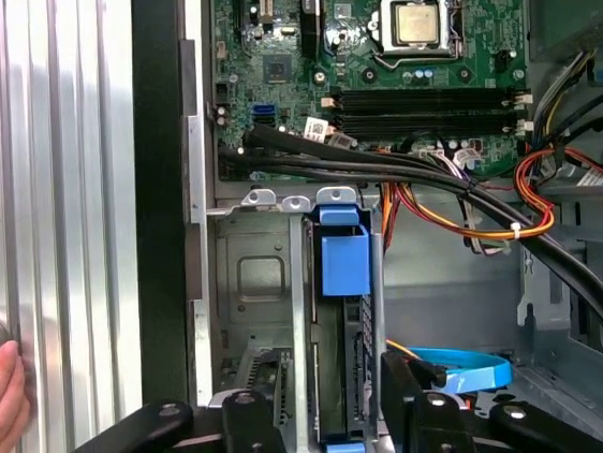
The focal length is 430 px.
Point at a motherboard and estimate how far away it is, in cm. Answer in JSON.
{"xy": [365, 44], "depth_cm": 33.1}
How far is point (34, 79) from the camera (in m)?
0.34
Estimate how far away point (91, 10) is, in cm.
33.9
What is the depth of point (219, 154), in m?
0.32
